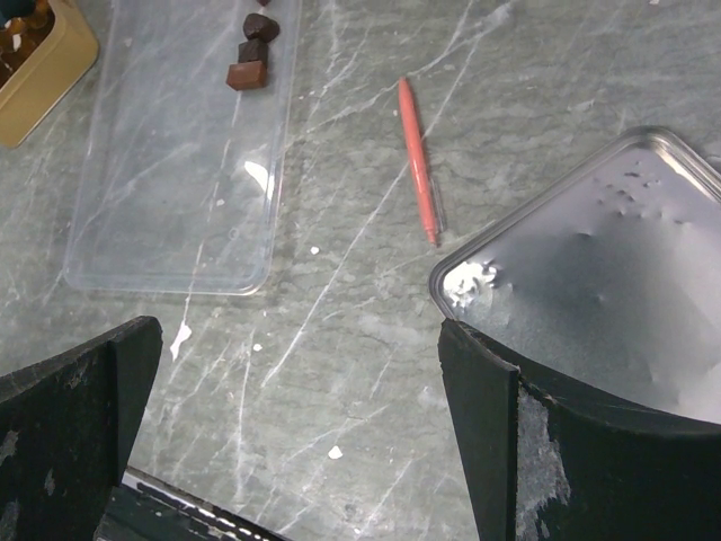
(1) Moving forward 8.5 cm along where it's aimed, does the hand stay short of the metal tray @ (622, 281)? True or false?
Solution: True.
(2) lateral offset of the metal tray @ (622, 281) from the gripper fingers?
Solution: My estimate is 20.1 cm right.
